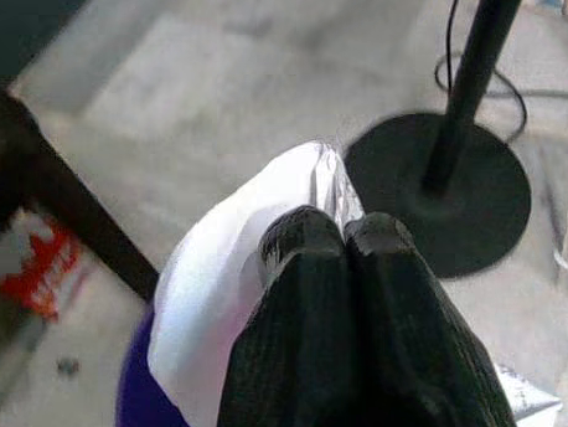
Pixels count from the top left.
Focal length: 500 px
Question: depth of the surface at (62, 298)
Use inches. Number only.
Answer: 30.2

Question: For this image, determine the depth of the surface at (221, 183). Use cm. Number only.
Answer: 82.8

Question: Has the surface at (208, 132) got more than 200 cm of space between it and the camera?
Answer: no

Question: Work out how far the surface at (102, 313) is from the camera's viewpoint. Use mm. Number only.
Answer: 786

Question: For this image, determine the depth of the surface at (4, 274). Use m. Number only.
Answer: 0.707

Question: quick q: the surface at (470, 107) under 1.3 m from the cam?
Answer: yes

